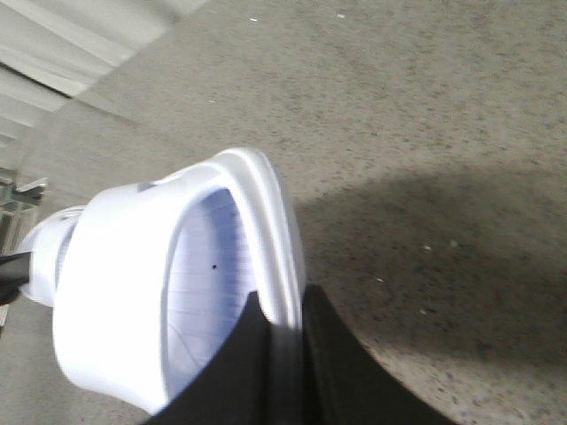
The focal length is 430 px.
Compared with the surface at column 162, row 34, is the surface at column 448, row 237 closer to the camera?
Yes.
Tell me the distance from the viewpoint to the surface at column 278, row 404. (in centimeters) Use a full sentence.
The estimated depth of the surface at column 278, row 404 from the camera is 6.6 centimeters.
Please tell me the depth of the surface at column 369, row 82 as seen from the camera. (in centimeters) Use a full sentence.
The surface at column 369, row 82 appears at a camera distance of 33.7 centimeters.
